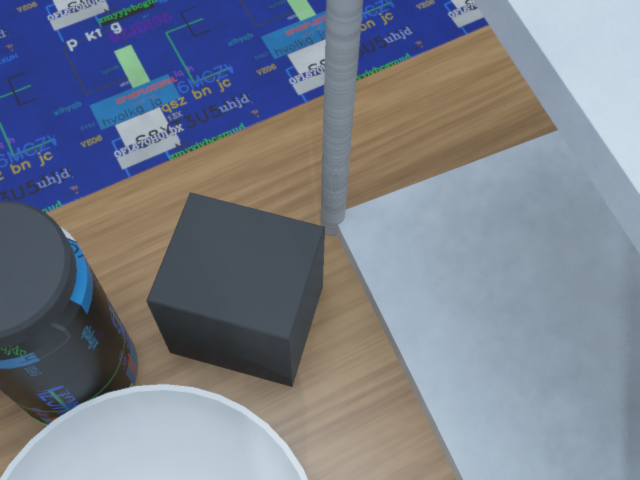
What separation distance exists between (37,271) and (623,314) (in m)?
0.33

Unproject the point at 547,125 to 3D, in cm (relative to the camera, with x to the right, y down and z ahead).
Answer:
(15.4, -7.8, 57.0)

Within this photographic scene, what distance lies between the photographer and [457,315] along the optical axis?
0.49 m

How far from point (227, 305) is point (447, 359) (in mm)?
138

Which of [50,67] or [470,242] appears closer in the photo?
[470,242]

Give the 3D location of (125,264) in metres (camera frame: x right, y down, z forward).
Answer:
(-0.120, 0.015, 0.521)

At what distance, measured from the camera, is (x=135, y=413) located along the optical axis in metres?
0.45

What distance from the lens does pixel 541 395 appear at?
473mm

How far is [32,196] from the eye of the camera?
123.8cm

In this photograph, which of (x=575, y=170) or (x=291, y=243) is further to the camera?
(x=575, y=170)

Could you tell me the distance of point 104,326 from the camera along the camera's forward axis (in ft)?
1.34

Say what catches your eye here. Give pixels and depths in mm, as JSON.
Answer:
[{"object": "box", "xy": [239, 288], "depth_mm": 425}]

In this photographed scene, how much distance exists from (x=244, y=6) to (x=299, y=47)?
125 millimetres

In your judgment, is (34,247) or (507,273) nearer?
(34,247)

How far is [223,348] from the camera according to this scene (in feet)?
1.50

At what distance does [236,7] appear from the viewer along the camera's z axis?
4.594 feet

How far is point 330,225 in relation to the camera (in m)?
0.52

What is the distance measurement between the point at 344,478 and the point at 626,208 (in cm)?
30.2
